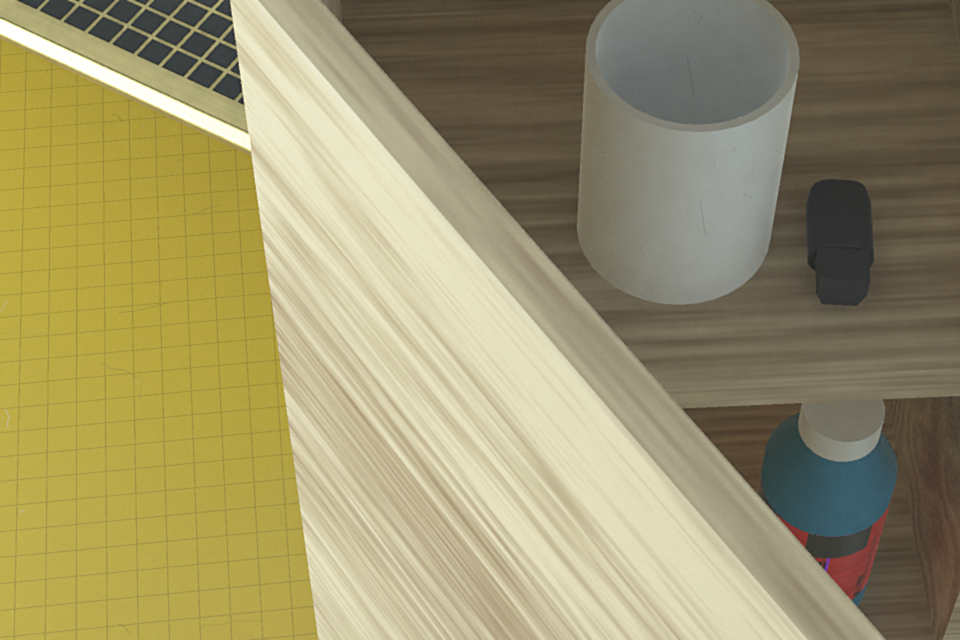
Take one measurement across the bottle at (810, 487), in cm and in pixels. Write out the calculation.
Physical span ≈ 4.9 cm
Edges: (760, 474), (888, 507)
Apparent span = √((888 - 760)² + (507 - 474)²) = 132 px
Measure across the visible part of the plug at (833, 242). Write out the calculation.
Physical span ≈ 2.1 cm
Edges: (807, 242), (872, 242)
Apparent span = 872 - 807 = 65 px
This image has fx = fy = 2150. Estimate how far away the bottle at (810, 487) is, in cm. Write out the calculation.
Distance = focal length × physical span / apparent span = 2150 × 4.9 / 132 = 79.8 cm
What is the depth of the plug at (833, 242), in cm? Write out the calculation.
Distance = focal length × physical span / apparent span = 2150 × 2.1 / 65 = 69.5 cm
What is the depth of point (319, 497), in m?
0.698
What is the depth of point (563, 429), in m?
0.474
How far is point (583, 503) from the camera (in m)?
0.485
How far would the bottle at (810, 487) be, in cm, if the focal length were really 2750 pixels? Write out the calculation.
Distance = focal length × physical span / apparent span = 2750 × 4.9 / 132 = 102.1 cm
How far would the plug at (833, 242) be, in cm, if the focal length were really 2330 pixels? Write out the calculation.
Distance = focal length × physical span / apparent span = 2330 × 2.1 / 65 = 75.3 cm
